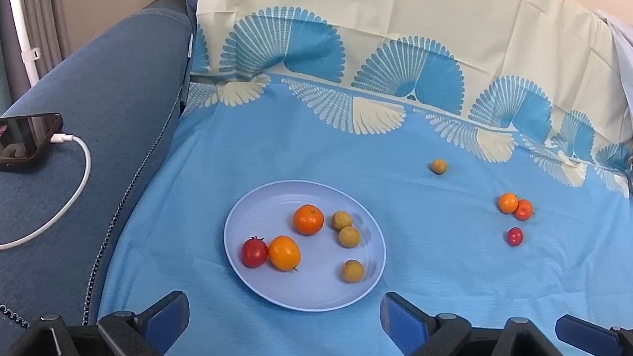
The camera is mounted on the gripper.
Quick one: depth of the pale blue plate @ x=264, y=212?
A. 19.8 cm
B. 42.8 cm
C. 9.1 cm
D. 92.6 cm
B.
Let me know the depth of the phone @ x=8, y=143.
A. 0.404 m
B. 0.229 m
B.
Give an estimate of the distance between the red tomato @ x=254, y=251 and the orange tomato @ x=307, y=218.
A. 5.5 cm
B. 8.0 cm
B.
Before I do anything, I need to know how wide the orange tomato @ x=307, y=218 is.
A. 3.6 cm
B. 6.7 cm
A.
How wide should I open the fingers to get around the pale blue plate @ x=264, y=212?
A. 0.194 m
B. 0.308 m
A.
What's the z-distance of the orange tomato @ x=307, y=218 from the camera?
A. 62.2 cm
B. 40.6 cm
B.
